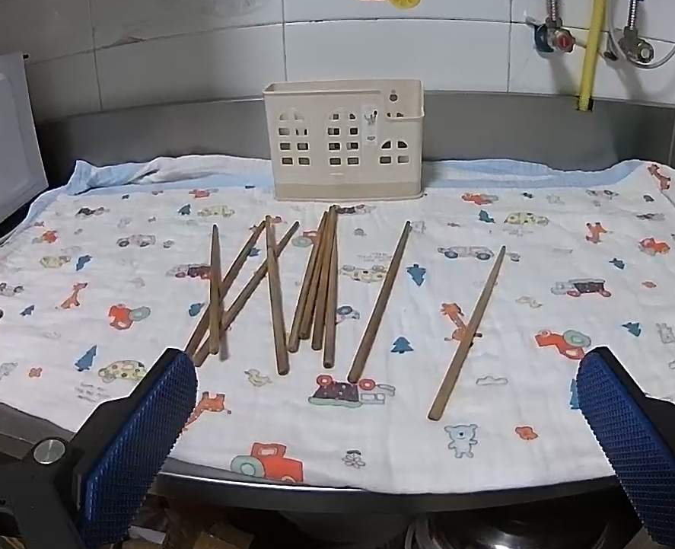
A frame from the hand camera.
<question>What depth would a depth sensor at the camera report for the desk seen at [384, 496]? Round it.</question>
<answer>25 cm</answer>
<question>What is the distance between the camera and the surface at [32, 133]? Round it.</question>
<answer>63 cm</answer>
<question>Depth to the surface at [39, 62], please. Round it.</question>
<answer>65 cm</answer>
